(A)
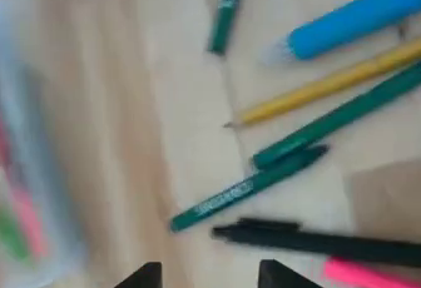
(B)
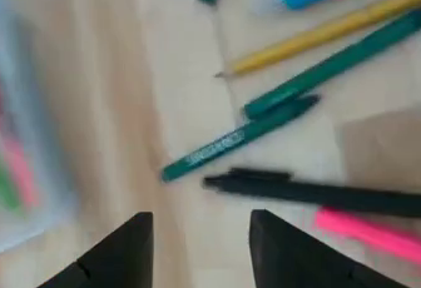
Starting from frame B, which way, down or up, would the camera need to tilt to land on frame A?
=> Up
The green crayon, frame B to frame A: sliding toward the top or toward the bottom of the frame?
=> Toward the bottom
